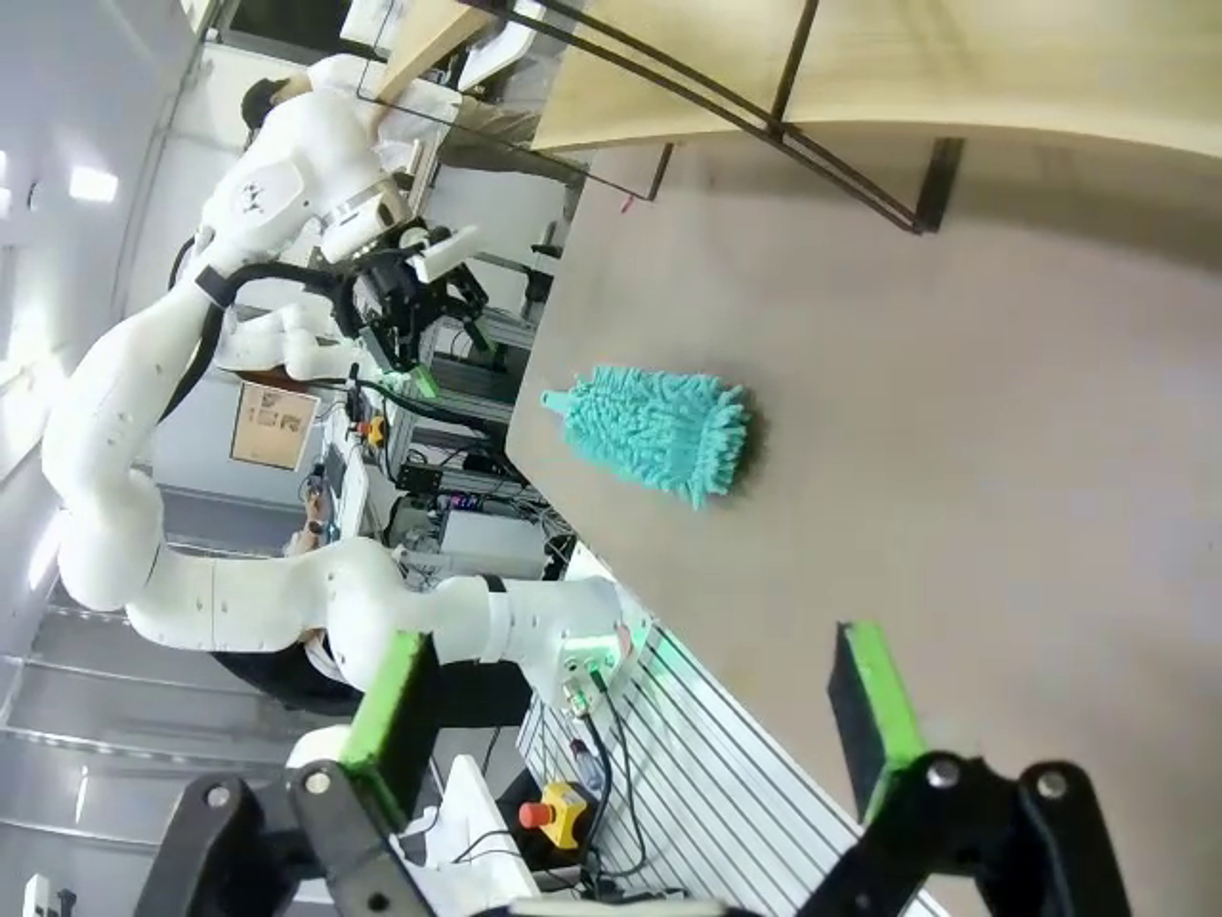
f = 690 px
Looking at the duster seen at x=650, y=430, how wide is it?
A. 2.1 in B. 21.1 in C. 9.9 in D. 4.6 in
D
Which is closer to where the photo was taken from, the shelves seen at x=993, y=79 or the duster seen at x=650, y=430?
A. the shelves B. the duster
A
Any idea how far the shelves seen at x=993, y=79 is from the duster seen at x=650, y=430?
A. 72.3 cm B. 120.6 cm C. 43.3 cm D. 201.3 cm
C
